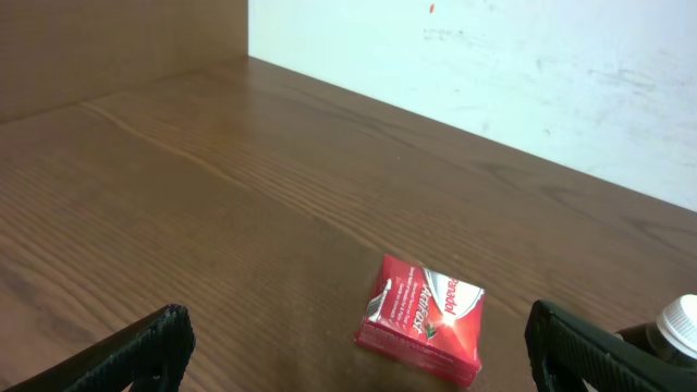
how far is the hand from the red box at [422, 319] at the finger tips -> 17.0cm
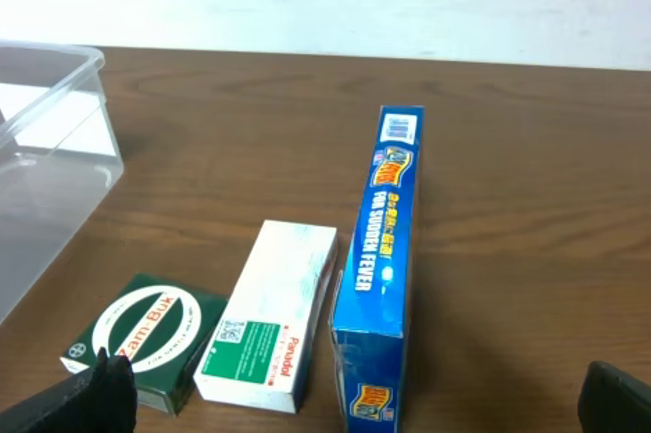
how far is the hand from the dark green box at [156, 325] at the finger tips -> 18.5cm
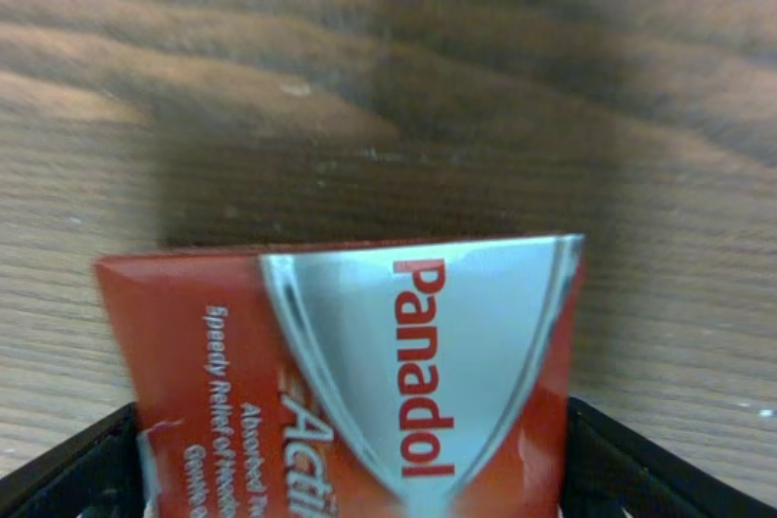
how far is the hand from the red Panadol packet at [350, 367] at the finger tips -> 2.4cm
